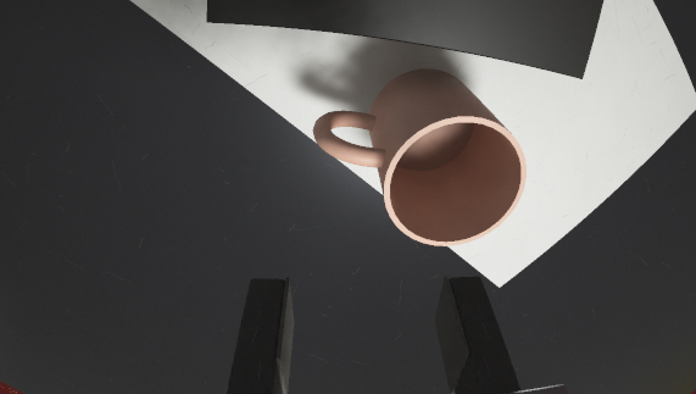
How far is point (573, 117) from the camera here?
0.920ft

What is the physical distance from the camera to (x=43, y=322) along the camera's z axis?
384 millimetres

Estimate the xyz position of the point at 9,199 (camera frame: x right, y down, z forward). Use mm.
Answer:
(-307, 4, 297)

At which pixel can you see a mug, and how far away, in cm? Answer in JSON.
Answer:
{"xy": [441, 166], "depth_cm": 29.3}

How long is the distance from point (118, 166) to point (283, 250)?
0.480 ft

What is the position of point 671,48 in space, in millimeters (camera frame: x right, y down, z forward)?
(255, -115, 249)

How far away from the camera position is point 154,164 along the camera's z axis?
0.288 metres

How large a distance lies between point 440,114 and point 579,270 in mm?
277

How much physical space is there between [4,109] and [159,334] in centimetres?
26.4

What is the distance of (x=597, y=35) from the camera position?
0.247 metres

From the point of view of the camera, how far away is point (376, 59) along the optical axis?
10.03 inches

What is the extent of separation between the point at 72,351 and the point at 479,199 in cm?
48.2

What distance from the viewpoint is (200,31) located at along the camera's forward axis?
0.239 m

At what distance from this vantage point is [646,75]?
0.859 ft

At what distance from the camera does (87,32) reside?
9.13 inches
